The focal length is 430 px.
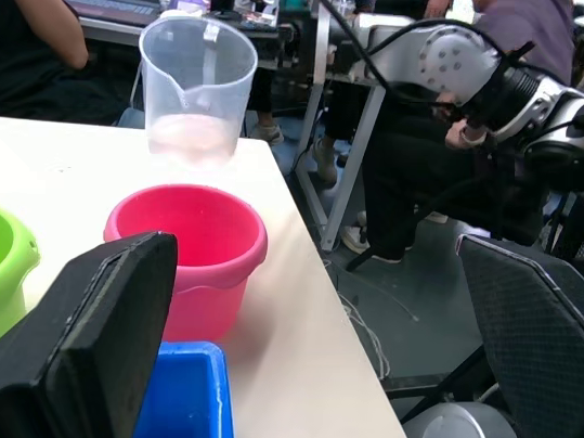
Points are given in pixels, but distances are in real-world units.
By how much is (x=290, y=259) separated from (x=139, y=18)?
797 millimetres

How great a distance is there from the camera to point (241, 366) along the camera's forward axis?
1.076 feet

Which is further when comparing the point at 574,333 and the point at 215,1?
the point at 215,1

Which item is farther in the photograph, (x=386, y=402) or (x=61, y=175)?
(x=61, y=175)

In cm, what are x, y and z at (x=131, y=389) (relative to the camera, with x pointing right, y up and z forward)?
(-2.6, -2.8, 6.9)

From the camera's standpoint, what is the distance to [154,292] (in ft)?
0.271

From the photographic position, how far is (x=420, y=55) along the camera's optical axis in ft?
1.127

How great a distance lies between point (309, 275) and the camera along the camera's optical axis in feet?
1.426

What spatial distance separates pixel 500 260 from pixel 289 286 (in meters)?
0.344

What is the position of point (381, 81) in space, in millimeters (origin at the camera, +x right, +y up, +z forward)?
(74, 113, 350)

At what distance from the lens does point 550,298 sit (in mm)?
65

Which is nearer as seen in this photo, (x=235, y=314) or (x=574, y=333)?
(x=574, y=333)

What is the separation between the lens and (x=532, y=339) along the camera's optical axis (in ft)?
0.226

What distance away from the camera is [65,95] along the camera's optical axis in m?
0.918

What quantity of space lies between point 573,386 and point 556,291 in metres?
0.014

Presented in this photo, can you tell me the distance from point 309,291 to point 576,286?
13.98 inches

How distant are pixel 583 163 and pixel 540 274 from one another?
0.325 meters

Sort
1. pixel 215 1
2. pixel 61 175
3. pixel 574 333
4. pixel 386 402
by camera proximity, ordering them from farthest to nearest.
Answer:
pixel 215 1, pixel 61 175, pixel 386 402, pixel 574 333

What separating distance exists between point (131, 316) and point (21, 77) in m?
1.037

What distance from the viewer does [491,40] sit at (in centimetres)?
34.7

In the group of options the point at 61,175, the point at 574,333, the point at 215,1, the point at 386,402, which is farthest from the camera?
the point at 215,1

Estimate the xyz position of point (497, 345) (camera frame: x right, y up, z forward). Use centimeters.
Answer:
(4.0, -2.5, 8.1)

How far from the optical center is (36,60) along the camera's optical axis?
2.993 feet
